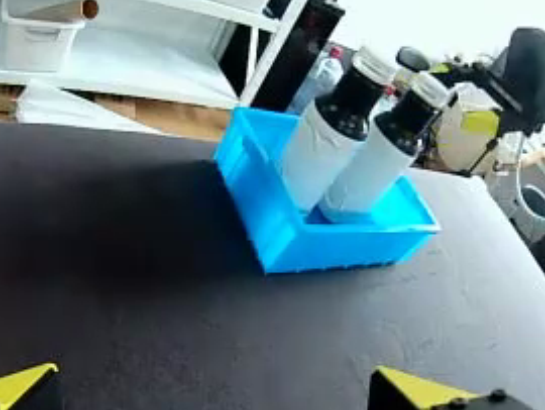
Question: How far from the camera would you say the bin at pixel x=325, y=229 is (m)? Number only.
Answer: 0.377

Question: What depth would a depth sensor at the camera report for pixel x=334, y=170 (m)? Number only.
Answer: 0.412

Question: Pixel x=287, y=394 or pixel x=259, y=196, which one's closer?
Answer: pixel x=287, y=394

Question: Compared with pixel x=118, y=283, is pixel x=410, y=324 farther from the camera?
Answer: yes

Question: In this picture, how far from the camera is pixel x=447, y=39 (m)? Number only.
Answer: 2.488

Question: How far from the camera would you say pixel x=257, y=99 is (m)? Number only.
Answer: 1.999

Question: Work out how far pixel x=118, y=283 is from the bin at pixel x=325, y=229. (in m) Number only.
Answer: 0.184

